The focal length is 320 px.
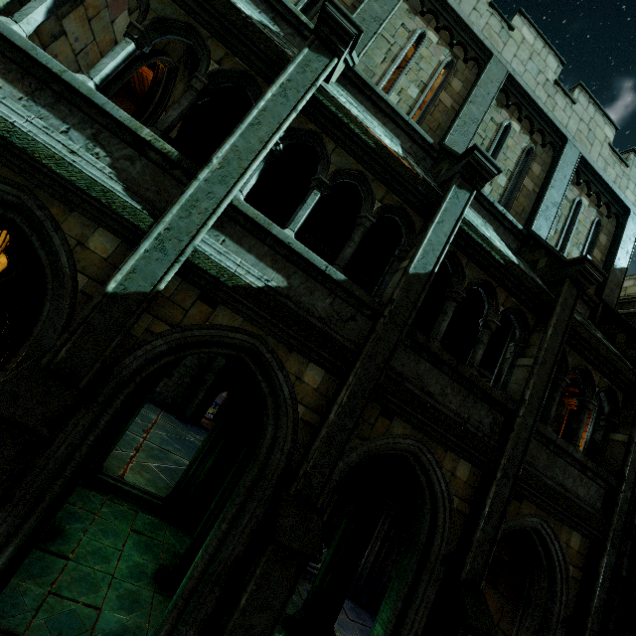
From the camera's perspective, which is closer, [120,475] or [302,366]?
[302,366]

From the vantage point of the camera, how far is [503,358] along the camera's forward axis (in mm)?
6621

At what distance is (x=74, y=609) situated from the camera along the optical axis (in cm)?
478

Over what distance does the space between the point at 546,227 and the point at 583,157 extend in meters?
2.97

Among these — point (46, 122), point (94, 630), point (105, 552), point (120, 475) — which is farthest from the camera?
point (120, 475)

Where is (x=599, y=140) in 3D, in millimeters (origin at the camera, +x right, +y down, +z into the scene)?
(8555, -5386, 9656)

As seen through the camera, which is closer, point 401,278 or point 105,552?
point 401,278

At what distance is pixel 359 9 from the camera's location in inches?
271

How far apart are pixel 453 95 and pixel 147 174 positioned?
7765 millimetres

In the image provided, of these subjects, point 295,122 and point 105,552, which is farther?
point 105,552

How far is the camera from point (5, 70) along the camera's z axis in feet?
12.1

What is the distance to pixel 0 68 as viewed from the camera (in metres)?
3.67

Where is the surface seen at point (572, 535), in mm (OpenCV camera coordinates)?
(4988, 4249, 6223)

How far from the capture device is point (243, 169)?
14.2ft

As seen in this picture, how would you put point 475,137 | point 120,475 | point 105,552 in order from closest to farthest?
point 105,552 < point 475,137 < point 120,475

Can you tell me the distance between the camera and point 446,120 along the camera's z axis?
25.7ft

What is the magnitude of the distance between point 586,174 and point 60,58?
12.8m

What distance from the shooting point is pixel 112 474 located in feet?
28.5

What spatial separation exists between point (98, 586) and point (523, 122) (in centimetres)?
1409

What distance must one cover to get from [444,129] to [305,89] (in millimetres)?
4622

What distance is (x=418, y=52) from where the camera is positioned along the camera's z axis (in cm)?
764

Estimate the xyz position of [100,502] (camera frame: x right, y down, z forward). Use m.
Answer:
(-5.12, 4.35, 7.50)

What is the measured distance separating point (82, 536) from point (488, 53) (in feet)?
47.7
